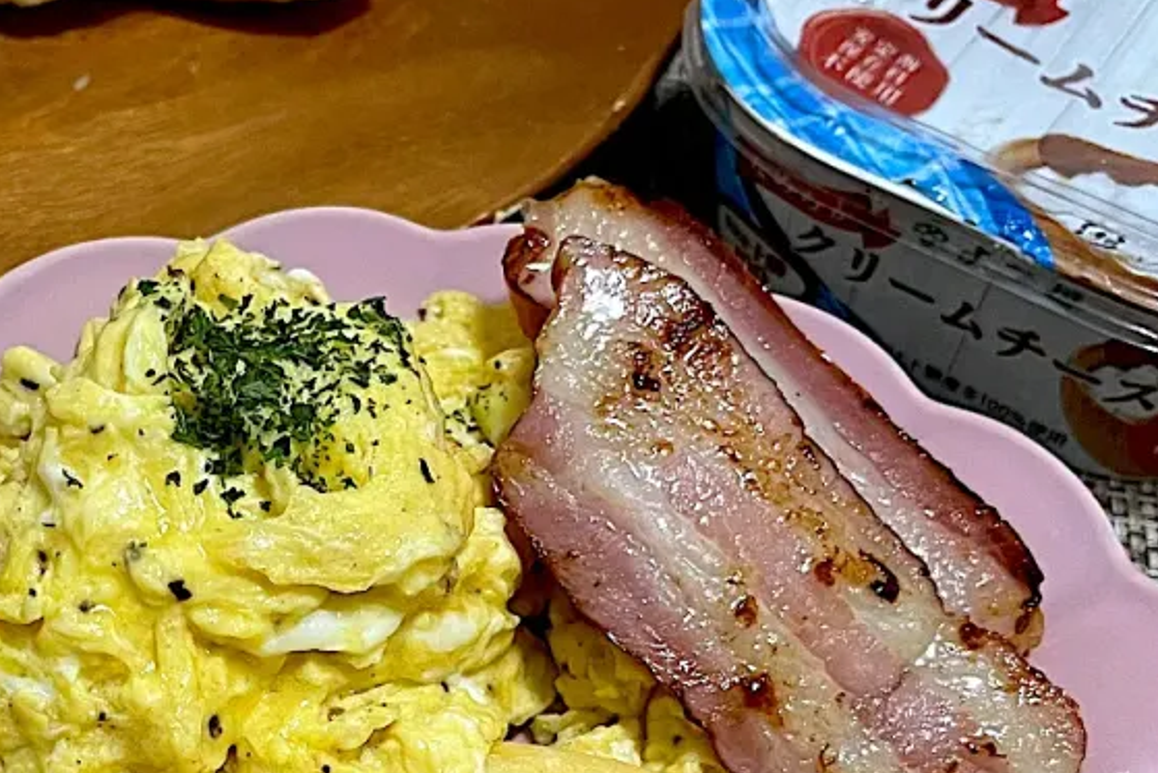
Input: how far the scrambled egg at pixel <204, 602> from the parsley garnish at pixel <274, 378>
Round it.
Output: 0.03 m
